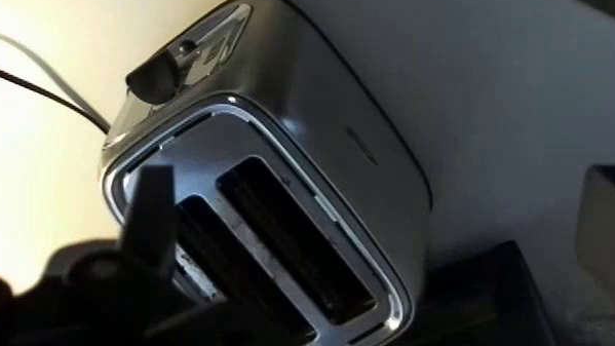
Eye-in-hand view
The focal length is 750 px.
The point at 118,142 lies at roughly 48.4 cm from the camera.
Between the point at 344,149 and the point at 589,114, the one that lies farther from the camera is the point at 589,114.
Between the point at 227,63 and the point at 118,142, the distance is 8.8 cm.
